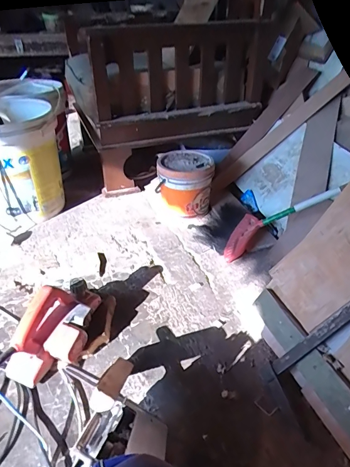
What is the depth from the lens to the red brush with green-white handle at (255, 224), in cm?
117.1
